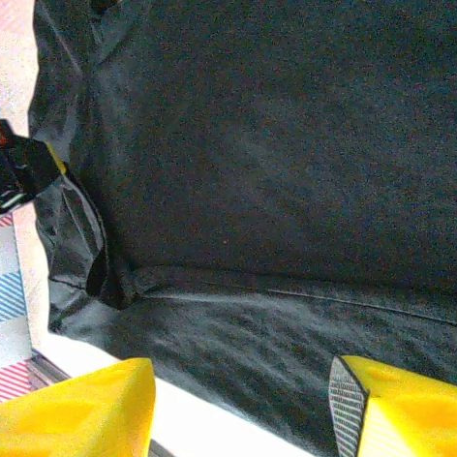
Prompt: How far does the TCP still need to travel forward to reach the level of the black cloth at <313, 179>? (Unit: cm) Return JSON.
Response: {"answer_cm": 15.6}

Prompt: is the gripper right of the black cloth at <313, 179>
Return JSON.
Response: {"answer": false}

